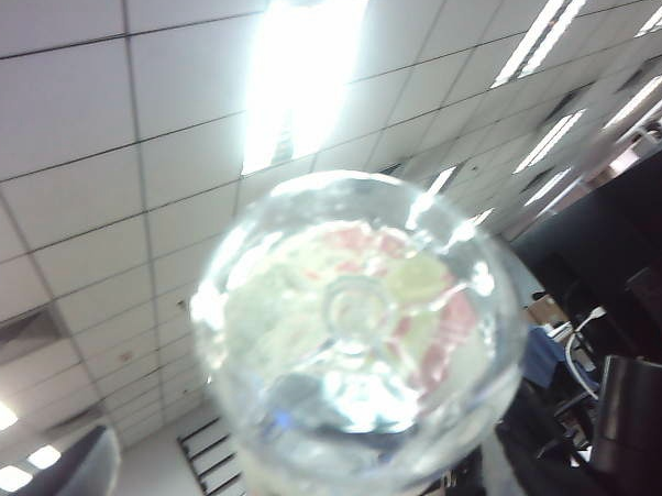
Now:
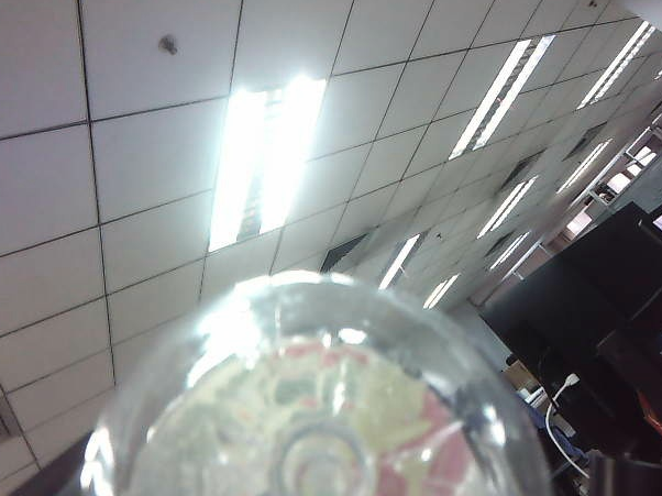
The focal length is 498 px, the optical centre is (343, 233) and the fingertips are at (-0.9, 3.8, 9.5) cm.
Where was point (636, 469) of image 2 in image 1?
[647, 369]
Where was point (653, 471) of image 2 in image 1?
out of view
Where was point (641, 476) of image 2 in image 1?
[651, 377]
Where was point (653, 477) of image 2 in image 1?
out of view
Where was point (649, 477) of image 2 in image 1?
[658, 378]
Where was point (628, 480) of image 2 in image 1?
[638, 378]
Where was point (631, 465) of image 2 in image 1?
[643, 366]
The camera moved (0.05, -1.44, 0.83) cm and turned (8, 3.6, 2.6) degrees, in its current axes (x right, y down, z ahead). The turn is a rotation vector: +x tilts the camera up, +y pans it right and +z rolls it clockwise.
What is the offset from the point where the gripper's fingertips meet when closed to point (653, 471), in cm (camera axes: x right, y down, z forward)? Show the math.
Match in image 1: out of view, so can't triangulate
Estimated depth ≈ 21.6 cm
Right of the camera = (x - centre x) × depth / focal length = (653 - 343) × 21.6 / 498 = 13.4 cm
Down from the camera = (y - centre y) × depth / focal length = (471 - 233) × 21.6 / 498 = 10.3 cm
From the fingertips = (right, down, depth) - fingertips = (13.4, 10.3, 21.6) - (-0.9, 3.8, 9.5) = (14.3, 6.5, 12.1) cm
Between the fingers? no
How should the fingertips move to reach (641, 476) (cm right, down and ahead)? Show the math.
Match in image 1: (651, 377)
Lens distortion: small
Corrected for the turn = (651, 377) rotated by (-8, -3.6, -2.6) degrees = (631, 435)
Disparity in y = 435 - 476 = -41 px
Pixels from centre = 435 - 233 = 202 px
Depth = (focal length × move down - pixels from centre × move ahead) / disparity = (498 × (-1.44) - 202 × 0.83) / (-41) = (-717.12 - 167.66) / (-41) = -884.78 / (-41) = 21.6 cm
Right of the camera = (x - centre x) × depth / focal length = (641 - 343) × 21.6 / 498 = 12.9 cm
Down from the camera = (y - centre y) × depth / focal length = (476 - 233) × 21.6 / 498 = 10.5 cm
From the fingertips = (right, down, depth) - fingertips = (12.9, 10.5, 21.6) - (-0.9, 3.8, 9.5) = (13.8, 6.7, 12.1) cm
Between the fingers? no
